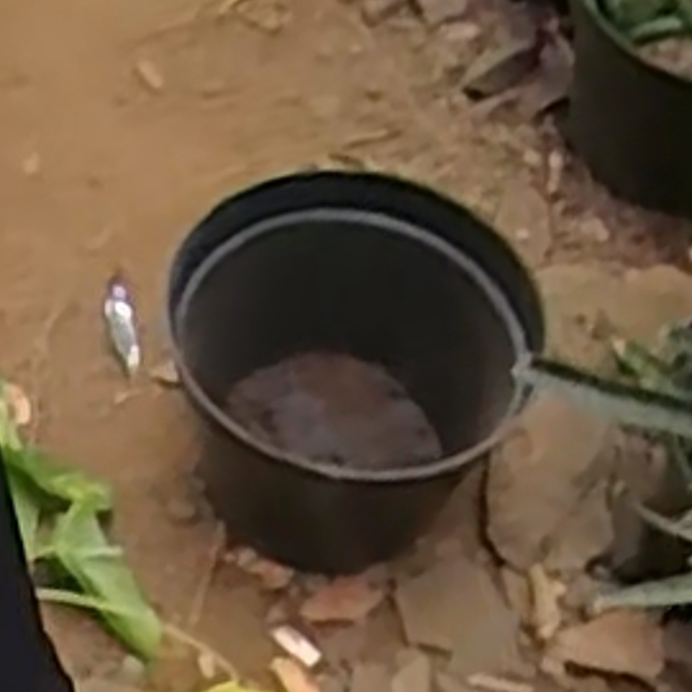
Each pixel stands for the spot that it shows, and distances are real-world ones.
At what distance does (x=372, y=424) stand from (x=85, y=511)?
0.541 ft

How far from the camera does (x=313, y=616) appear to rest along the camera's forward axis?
84.8cm

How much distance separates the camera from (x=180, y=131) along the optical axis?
3.512 feet

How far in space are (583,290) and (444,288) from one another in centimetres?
11.8

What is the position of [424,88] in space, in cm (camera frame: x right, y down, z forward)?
(4.9, -16.2, 109.7)

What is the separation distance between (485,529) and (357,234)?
161 mm

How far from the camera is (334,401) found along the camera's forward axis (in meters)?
0.907

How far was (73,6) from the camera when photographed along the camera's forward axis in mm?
1161

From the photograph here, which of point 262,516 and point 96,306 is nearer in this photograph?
point 262,516

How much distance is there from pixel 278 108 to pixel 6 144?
169 mm

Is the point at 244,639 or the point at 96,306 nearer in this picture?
the point at 244,639

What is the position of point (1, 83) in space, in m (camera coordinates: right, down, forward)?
(-0.214, -0.163, 1.079)

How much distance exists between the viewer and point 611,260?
989 mm

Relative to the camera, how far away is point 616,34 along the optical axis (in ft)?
3.246

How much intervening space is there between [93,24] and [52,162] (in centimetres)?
13.0

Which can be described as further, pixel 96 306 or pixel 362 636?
pixel 96 306

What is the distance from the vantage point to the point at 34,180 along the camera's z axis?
1038mm

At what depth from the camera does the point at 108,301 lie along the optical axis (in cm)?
96.6

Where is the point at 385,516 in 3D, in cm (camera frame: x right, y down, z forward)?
(2.0, 8.6, 87.5)

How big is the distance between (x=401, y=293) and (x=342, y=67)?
0.871 ft

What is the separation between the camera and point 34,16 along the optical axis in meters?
1.155
